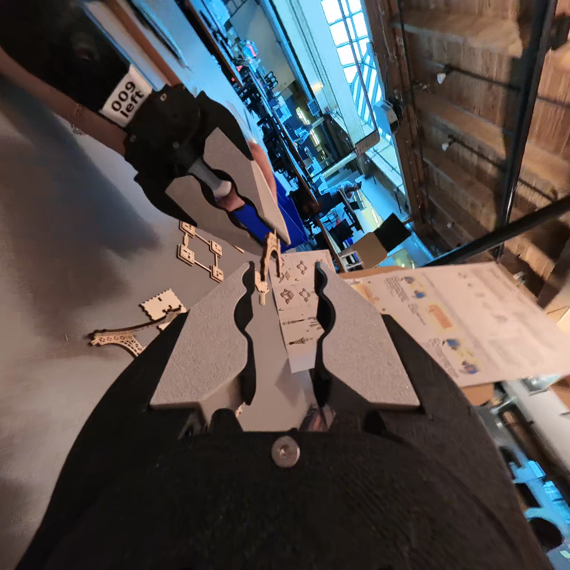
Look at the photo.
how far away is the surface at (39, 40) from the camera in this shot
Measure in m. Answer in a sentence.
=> The camera is separated from the surface at (39, 40) by 0.119 m.
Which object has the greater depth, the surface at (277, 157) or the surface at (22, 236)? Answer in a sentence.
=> Of the two, the surface at (277, 157) and the surface at (22, 236), the farther is the surface at (277, 157).
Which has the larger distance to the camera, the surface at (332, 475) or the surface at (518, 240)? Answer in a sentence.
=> Of the surface at (332, 475) and the surface at (518, 240), the camera is farther from the surface at (518, 240).
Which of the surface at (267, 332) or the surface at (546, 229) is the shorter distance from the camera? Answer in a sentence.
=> Between the surface at (267, 332) and the surface at (546, 229), the lens is nearest to the surface at (267, 332).
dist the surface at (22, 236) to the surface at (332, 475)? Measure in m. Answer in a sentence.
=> From the surface at (22, 236) to the surface at (332, 475) it is 0.253 m.
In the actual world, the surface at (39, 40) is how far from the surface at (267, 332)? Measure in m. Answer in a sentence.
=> Measured point to point, the surface at (39, 40) and the surface at (267, 332) are 0.383 m apart.
